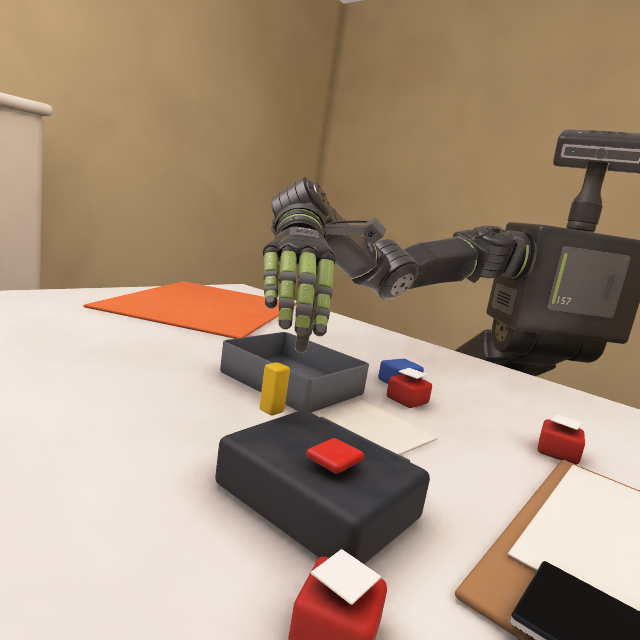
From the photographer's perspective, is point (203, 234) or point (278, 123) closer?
point (203, 234)

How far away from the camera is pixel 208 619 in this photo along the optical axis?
0.997 feet

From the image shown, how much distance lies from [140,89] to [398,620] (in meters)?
2.265

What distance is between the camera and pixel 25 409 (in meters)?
0.529

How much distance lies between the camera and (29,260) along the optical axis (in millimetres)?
1720

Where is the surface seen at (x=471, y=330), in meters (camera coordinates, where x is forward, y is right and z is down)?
(2.507, 0.792, 0.055)

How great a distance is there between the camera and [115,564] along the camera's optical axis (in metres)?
0.336

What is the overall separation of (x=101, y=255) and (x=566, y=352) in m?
1.869

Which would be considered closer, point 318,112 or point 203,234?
point 203,234

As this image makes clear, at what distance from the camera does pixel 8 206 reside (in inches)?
64.06

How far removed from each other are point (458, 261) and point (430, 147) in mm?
1819

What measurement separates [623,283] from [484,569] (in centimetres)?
93.0

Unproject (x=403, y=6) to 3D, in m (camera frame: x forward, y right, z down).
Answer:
(2.605, 0.454, -1.703)

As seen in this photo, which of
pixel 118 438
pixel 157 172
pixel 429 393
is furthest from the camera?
pixel 157 172

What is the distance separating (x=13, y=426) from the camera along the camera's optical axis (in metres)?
0.491

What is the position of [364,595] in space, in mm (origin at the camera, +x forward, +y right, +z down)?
(297, 28, 170)

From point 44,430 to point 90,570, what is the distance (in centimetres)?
21.6

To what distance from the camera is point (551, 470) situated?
0.577m

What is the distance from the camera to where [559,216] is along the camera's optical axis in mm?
2200

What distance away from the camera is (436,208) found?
2.576m

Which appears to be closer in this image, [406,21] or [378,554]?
[378,554]

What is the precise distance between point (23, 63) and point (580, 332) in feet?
6.603

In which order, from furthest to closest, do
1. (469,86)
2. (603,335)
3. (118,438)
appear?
(469,86) > (603,335) > (118,438)
